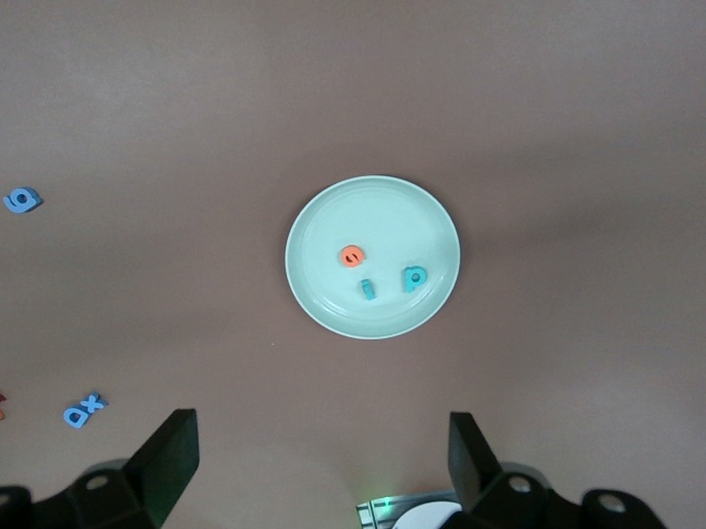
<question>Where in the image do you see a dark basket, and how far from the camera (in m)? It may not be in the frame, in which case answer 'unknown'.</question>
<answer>unknown</answer>
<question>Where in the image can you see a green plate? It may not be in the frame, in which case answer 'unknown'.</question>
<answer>(374, 216)</answer>
